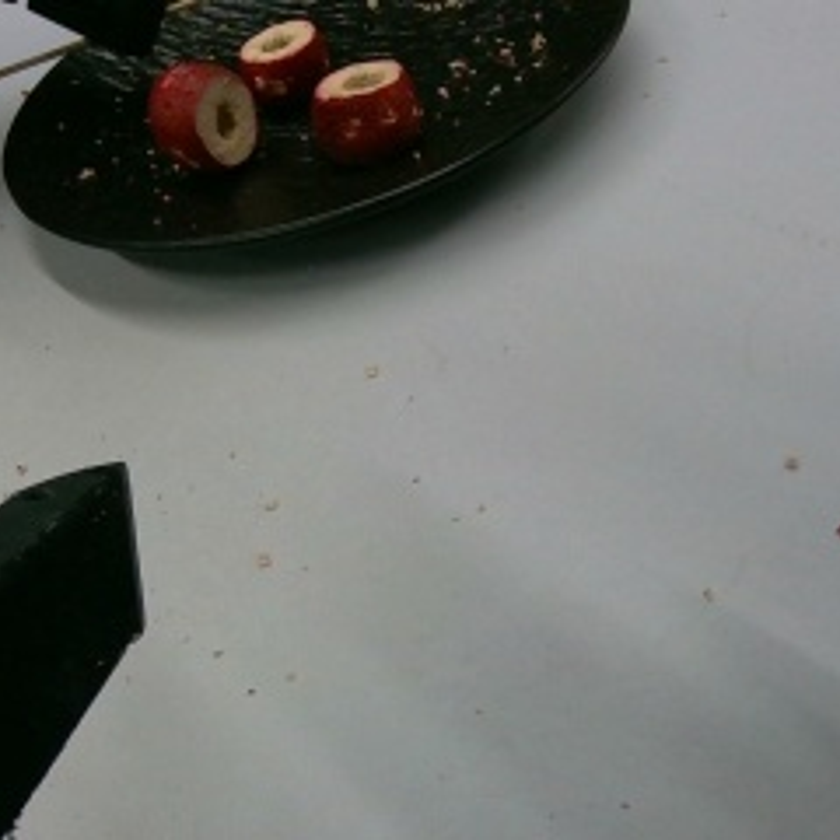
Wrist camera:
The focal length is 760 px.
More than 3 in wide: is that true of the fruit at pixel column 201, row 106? no
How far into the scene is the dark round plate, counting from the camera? 9.3 in from the camera.
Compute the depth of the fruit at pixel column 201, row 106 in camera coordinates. Roughly 8.4 in.
